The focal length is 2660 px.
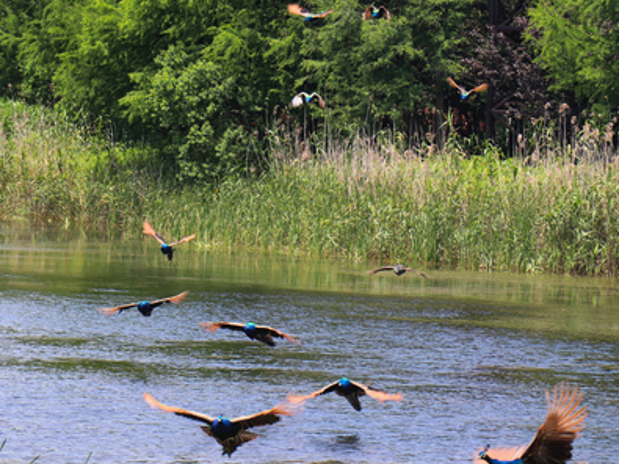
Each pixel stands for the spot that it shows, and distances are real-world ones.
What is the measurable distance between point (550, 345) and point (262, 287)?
31.0ft

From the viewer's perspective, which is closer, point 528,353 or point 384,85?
point 528,353

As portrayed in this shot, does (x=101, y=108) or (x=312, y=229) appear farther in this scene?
(x=101, y=108)

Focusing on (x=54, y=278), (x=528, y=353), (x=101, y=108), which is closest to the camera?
(x=528, y=353)

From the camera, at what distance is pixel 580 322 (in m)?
29.5

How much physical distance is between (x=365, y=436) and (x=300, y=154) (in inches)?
1451

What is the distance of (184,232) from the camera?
5248cm

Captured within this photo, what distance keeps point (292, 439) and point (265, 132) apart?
166ft

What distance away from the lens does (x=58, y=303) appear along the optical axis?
30.6 metres

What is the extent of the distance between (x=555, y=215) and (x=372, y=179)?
5000mm

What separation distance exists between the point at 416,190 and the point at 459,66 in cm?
2085

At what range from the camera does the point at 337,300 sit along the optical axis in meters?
32.7

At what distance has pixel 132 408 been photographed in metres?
18.4

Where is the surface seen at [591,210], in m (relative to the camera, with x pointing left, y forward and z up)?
(-4.41, 41.52, 0.33)

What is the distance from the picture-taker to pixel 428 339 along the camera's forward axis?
26414mm

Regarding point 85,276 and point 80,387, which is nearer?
point 80,387

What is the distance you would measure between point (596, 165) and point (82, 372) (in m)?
23.9

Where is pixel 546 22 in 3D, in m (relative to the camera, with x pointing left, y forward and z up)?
(-5.19, 58.19, 4.59)

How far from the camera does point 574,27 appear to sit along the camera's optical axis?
57.6 m

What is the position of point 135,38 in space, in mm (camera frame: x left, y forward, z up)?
(4635, 70719, 5157)

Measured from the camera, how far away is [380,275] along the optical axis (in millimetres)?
41161

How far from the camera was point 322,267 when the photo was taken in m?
42.9

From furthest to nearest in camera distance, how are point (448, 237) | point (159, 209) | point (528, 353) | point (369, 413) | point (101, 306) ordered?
1. point (159, 209)
2. point (448, 237)
3. point (101, 306)
4. point (528, 353)
5. point (369, 413)
